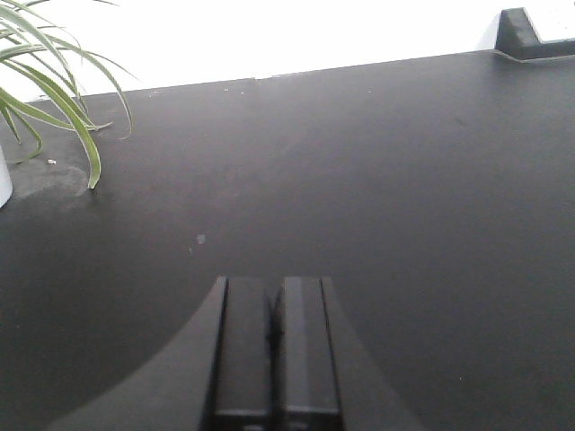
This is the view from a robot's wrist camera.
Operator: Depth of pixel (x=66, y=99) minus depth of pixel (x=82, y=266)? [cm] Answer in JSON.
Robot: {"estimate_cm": 16.3}
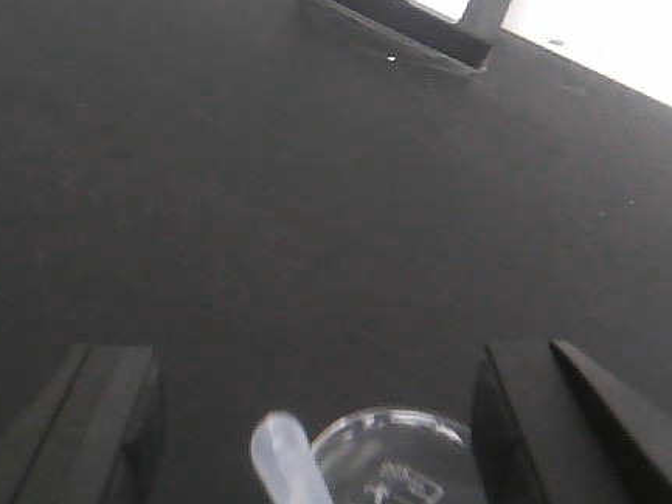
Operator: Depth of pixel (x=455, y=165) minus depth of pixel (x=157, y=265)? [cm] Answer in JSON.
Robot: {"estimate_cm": 13.2}
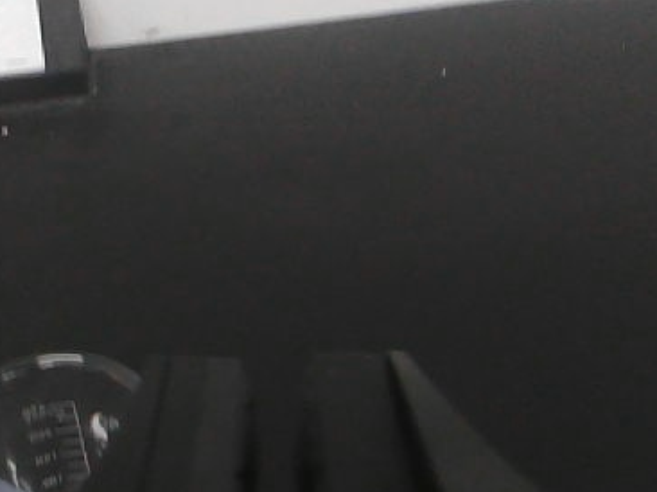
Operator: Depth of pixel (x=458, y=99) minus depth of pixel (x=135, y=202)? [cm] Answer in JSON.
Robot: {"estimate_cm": 9.6}
